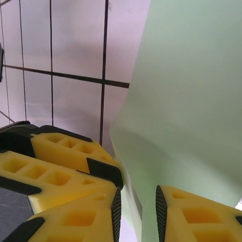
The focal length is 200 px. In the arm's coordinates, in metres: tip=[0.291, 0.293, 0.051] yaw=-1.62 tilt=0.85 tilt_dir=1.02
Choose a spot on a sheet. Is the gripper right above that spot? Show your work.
Sheet: pixel (210, 90)
Spot straight below the gripper: (184, 174)
Gap right in the image ≈ 0.017 m
Gap up in the image ≈ 0.049 m
Image right, in the arm's axes = (cos(yaw), sin(yaw)) = (cos(-1.62), sin(-1.62)) = (-0.049, -0.999)
Image up, in the arm's axes = (-sin(yaw), cos(yaw)) = (0.999, -0.049)
Move = gap right · image right + gap up · image up = 0.017 · (-0.049, -0.999) + 0.049 · (0.999, -0.049) = (0.048, -0.019) m
New position = tip + move = (0.291, 0.293) + (0.048, -0.019) = (0.339, 0.274) m
Distance to move = √(0.048² + (-0.019)²) = 0.052 m
Lined up (within 0.02 m)? 0.052 ≥ 0.02, so no
